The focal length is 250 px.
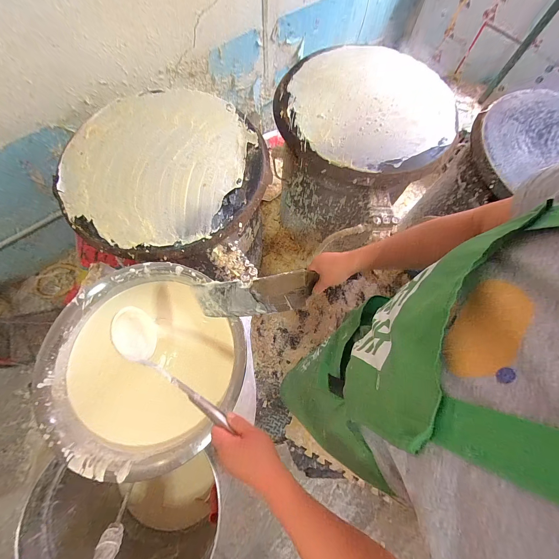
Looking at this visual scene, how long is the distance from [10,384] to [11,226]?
78.6 centimetres

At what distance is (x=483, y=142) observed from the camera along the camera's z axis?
0.850 m

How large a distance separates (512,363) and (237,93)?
1.592 meters

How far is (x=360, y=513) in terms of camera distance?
111.5 centimetres

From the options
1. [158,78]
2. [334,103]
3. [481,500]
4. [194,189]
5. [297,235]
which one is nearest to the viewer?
[481,500]

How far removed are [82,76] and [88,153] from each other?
0.359m

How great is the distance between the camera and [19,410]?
123.5 centimetres

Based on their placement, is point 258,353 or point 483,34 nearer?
point 258,353

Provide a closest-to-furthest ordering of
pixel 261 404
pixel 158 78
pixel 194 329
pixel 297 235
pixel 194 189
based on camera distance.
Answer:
pixel 194 329, pixel 194 189, pixel 158 78, pixel 261 404, pixel 297 235

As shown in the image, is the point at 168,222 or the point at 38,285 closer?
the point at 168,222

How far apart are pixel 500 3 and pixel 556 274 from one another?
222.1 cm

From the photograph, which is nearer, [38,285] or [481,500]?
[481,500]

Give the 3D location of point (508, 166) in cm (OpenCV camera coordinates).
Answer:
(75.2, -37.0, 82.4)

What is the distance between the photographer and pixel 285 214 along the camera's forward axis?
1335mm

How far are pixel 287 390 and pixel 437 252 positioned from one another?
21.06 inches

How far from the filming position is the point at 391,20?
171.3cm

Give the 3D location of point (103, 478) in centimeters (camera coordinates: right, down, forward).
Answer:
(-35.2, 39.8, 50.2)

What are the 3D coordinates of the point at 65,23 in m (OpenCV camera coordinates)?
(-0.648, -0.776, 0.761)

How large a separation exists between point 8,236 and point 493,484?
5.669ft

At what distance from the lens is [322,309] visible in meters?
1.414

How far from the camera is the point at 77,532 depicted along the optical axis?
2.571 feet

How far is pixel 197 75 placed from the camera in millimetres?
1110

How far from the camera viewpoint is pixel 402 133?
2.742 feet
